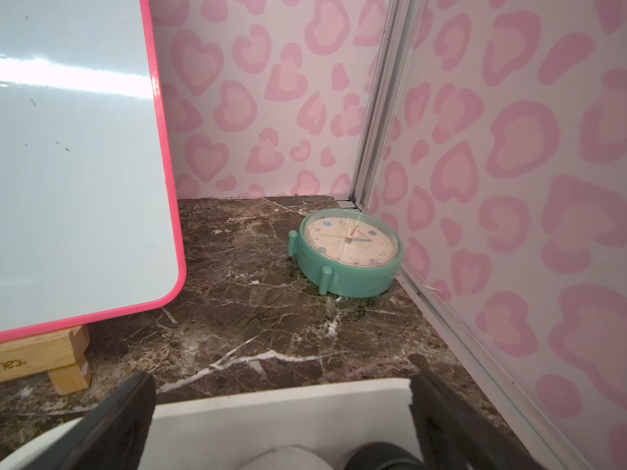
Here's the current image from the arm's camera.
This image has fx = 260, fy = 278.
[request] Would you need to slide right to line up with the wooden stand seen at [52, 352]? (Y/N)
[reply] N.
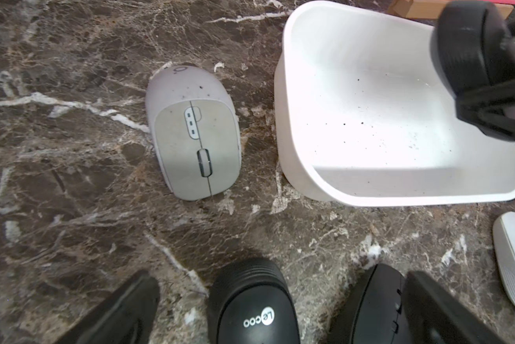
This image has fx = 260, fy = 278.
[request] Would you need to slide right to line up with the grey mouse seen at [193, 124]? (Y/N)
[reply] N.
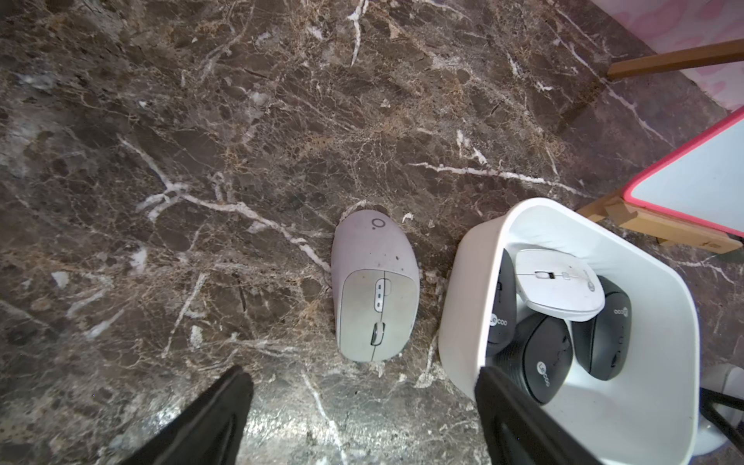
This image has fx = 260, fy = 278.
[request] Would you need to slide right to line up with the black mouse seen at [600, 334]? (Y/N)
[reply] Y.
